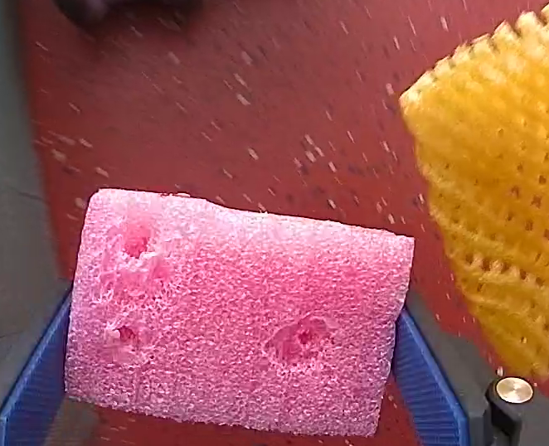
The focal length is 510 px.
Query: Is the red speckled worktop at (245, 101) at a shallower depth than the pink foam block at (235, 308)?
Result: no
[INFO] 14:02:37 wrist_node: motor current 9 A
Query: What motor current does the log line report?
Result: 9 A
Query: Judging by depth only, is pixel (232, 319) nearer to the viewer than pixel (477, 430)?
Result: no
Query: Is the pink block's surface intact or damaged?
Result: Damaged, with holes in it
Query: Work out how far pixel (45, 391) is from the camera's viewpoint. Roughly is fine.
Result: Roughly 9 cm.
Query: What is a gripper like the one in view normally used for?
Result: It is used to grasp and hold objects.
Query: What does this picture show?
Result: A blue-sided gripper is around a pink foam block with holes in it, above a red speckled surface with a yellow textured object off to the right.
